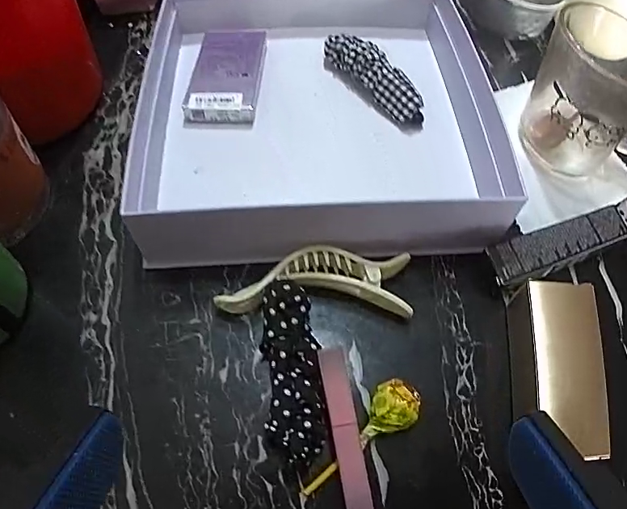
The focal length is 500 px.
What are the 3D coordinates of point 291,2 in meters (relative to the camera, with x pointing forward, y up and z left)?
(0.363, 0.203, 0.018)

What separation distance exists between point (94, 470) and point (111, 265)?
0.707 feet

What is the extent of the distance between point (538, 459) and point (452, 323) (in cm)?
19.1

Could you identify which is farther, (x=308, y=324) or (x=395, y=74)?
(x=395, y=74)

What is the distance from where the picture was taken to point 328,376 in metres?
0.240

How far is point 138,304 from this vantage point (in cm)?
27.9

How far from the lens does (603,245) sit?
286 millimetres

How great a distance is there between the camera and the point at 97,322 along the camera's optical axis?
27.2cm

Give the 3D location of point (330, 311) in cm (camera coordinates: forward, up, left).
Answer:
(28.1, -3.2, -1.0)

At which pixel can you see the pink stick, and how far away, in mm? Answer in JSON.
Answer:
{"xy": [355, 475], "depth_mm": 223}

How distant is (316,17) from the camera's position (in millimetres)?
379

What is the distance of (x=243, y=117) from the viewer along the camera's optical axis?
1.084ft

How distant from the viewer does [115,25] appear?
399 mm

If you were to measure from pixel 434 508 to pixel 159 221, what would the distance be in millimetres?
208

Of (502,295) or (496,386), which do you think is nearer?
(496,386)

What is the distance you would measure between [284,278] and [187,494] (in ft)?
0.421

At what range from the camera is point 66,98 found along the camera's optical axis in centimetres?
31.2
